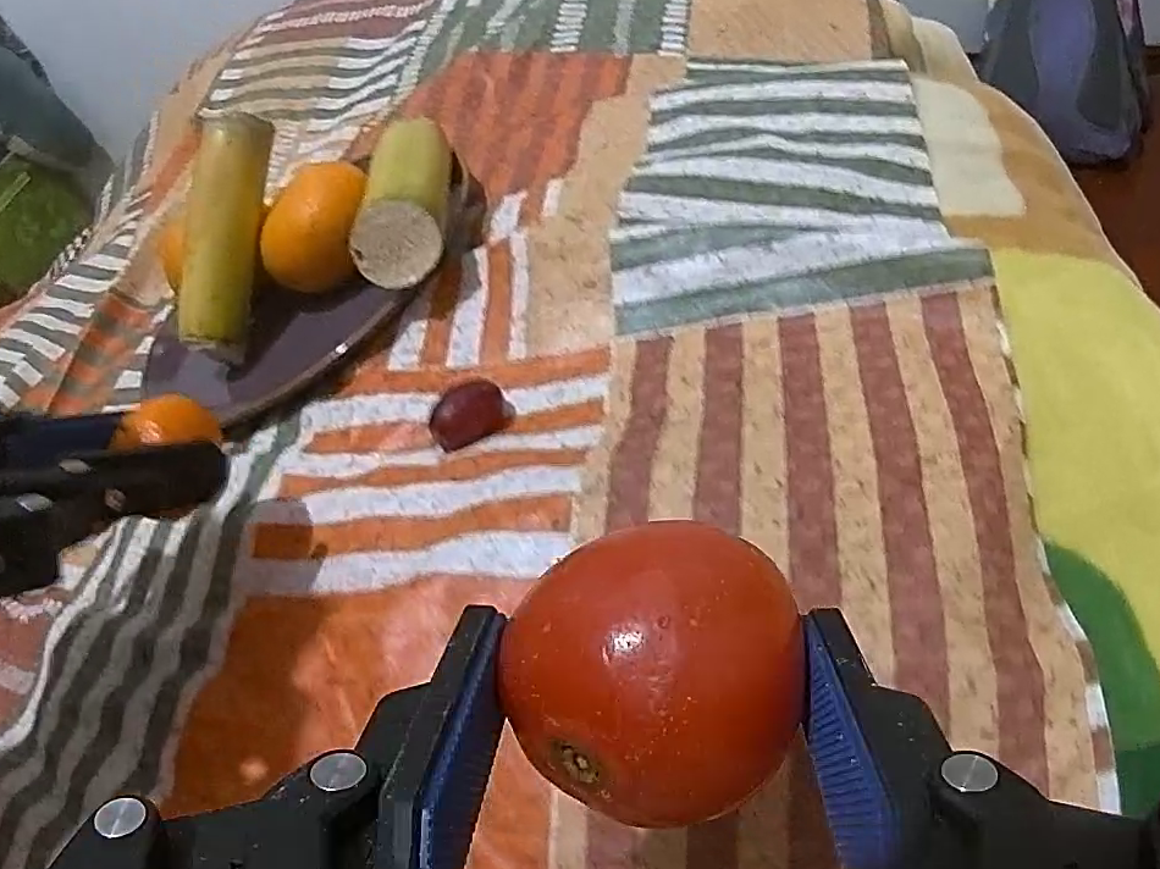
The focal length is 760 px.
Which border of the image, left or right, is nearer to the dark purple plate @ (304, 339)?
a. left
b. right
a.
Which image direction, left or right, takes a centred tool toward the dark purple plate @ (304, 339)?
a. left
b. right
a.
